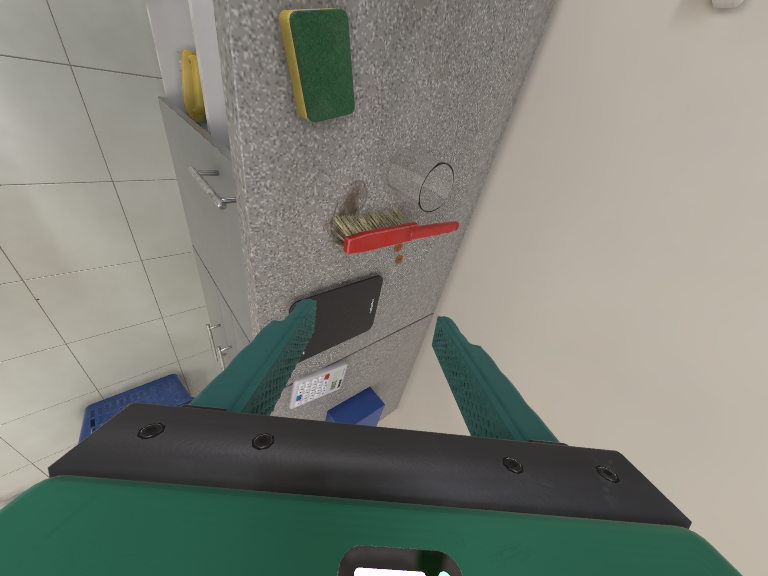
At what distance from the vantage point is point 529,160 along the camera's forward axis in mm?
632

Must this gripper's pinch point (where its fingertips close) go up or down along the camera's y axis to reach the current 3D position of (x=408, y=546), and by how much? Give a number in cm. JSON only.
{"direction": "down", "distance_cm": 1.7}

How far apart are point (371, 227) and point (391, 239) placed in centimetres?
4.9

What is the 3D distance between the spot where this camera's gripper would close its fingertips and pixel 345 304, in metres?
0.393

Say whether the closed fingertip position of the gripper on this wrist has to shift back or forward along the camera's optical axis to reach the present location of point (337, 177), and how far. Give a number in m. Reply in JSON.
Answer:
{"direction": "forward", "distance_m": 0.226}

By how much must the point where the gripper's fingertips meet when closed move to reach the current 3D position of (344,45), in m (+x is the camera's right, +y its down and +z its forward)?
(-0.037, -0.289, 0.103)

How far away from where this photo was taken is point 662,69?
45.4cm

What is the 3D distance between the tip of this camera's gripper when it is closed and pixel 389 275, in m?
0.468

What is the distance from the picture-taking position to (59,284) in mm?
973

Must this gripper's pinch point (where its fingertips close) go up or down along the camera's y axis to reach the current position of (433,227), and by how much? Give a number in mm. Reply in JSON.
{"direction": "up", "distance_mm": 143}

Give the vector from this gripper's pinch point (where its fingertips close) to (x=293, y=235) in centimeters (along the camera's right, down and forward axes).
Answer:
(-13.4, -10.7, 23.3)

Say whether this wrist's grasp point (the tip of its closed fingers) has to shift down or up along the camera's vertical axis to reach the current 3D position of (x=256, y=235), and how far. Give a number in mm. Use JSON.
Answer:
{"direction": "up", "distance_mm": 100}

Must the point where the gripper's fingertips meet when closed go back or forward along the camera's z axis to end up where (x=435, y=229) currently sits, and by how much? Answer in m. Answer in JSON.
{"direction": "forward", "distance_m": 0.352}

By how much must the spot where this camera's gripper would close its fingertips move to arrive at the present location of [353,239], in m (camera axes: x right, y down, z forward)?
(-0.042, -0.102, 0.239)

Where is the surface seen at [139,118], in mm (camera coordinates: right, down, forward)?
(-753, -522, 877)

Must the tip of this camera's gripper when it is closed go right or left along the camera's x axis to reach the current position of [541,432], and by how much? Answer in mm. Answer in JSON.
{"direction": "right", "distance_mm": 60}

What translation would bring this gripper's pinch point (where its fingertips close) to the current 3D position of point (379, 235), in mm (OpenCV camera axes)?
(-2, -114, 270)

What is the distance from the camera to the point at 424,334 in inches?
40.41

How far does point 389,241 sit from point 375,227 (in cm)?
5.5

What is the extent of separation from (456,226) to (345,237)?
271mm
